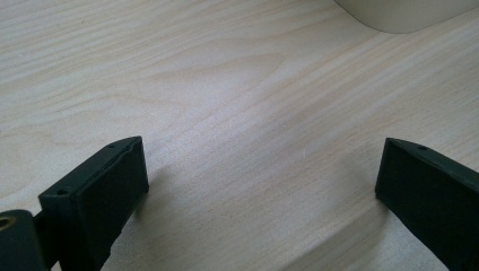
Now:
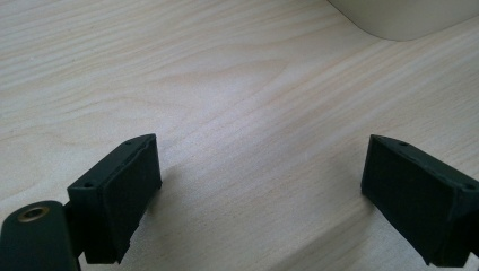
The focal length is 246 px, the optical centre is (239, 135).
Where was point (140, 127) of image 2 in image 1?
[134, 125]
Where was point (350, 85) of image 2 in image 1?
[349, 79]
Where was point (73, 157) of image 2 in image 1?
[65, 157]
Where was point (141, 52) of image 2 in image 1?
[134, 48]
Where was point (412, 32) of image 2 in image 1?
[412, 24]
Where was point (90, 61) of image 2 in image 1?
[81, 57]
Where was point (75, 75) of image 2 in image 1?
[65, 72]
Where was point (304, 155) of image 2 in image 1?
[302, 152]
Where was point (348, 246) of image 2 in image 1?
[348, 245]
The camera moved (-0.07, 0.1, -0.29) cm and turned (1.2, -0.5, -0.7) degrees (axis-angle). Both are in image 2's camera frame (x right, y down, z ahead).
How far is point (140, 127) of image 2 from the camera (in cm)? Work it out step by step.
In image 1: (134, 125)
Lens distortion: small
With the camera's turn undone = (134, 125) rotated by (-1.2, 0.5, 0.7) degrees = (137, 129)
Disparity in x = 137 - 140 = -3 px, too small to triangulate
Estimated depth ≈ 11.6 cm
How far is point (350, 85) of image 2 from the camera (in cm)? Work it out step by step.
In image 1: (349, 79)
Lens distortion: small
With the camera's turn undone = (349, 79) rotated by (-1.2, 0.5, 0.7) degrees = (352, 86)
Disparity in x = 352 - 350 = 2 px, too small to triangulate
Estimated depth ≈ 12.6 cm
